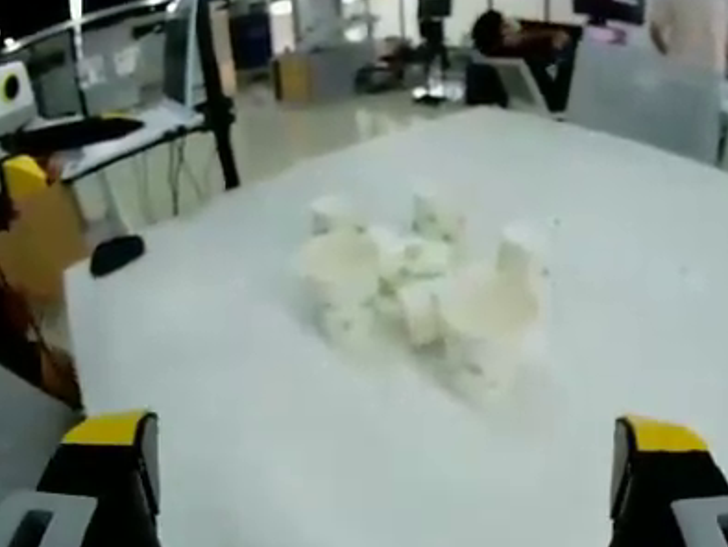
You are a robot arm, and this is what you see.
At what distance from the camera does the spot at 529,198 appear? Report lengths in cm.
56.8cm.
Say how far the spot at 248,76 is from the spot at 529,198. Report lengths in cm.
roughly 593.0cm
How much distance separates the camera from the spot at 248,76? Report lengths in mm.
Looks like 5317mm.
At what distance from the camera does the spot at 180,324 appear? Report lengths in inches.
Approximately 15.4in.
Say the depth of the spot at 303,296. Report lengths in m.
That's 0.418m.
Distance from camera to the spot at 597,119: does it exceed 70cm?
Yep.
